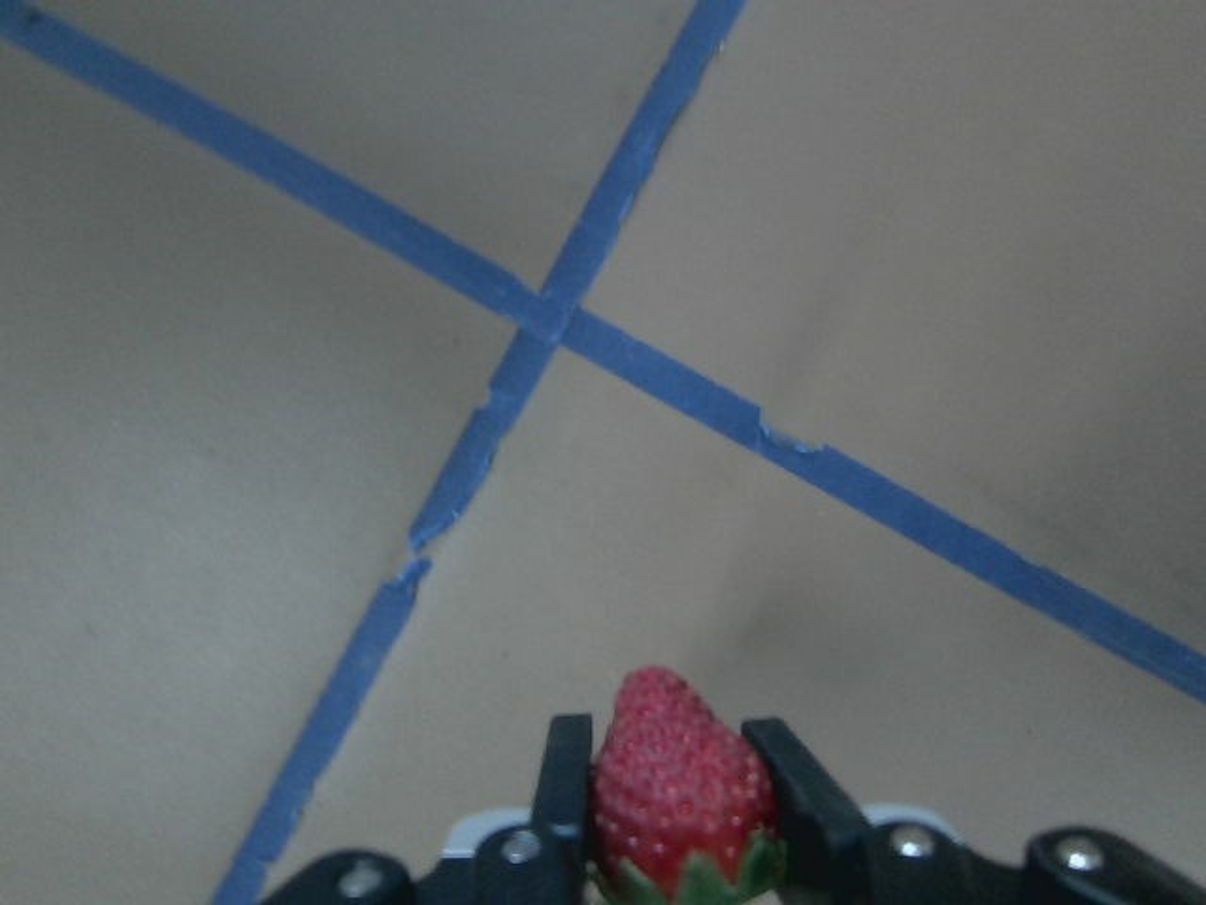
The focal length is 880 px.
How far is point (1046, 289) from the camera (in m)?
0.204
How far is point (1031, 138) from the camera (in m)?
0.202
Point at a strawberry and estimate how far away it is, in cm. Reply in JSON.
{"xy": [681, 787], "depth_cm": 13.2}
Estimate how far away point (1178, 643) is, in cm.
20.8
